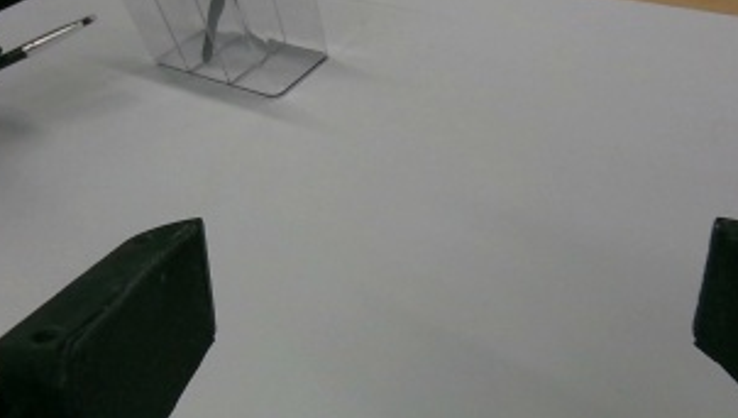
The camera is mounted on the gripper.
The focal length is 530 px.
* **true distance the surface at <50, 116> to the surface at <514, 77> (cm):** 31.0
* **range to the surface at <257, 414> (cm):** 19.9
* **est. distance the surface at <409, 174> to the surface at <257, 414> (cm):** 13.6
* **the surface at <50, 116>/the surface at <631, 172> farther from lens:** surface at <50, 116>
